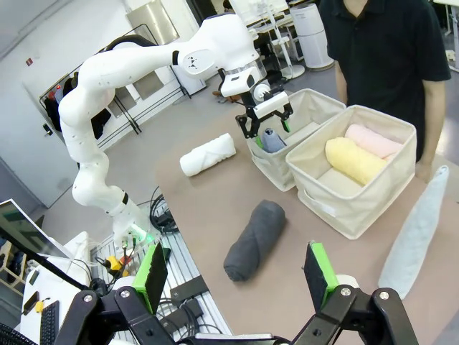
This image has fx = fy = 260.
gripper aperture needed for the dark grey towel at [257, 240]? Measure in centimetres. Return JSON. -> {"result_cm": 8}
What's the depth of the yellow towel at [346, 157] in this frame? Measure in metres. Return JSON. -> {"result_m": 0.63}
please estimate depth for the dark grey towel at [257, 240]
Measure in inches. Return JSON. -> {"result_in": 23}
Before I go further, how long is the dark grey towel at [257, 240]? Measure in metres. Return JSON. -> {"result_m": 0.21}
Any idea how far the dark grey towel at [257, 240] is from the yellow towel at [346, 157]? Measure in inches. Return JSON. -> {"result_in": 12}
